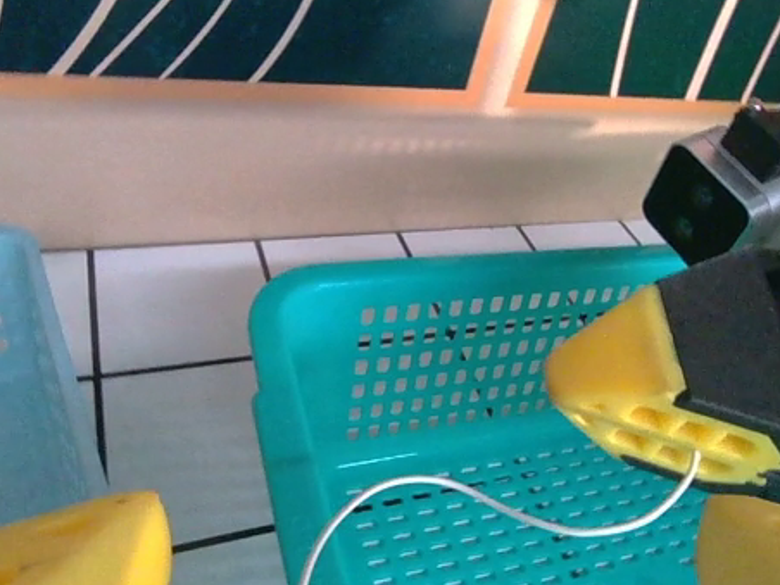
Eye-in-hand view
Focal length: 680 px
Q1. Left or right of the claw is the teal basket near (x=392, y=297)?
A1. left

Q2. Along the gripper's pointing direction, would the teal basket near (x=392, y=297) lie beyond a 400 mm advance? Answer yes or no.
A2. no

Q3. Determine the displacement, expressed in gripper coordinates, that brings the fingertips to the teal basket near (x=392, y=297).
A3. left 15 mm / down 64 mm / forward 190 mm

